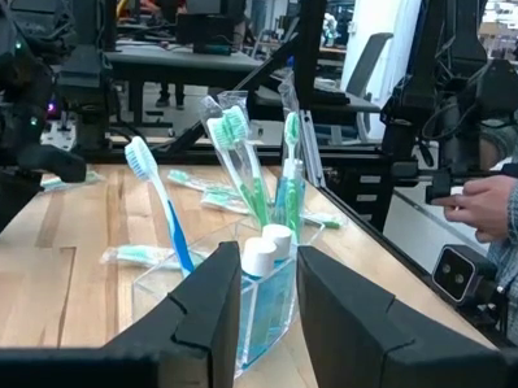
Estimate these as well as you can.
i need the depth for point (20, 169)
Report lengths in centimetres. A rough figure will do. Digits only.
39
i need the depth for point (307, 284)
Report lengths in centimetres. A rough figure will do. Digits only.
9
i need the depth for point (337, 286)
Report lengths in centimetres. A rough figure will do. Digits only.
8
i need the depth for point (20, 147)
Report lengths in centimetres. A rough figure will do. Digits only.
38
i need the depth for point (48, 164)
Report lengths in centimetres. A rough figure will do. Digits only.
38
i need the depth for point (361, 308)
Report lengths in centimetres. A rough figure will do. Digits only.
7
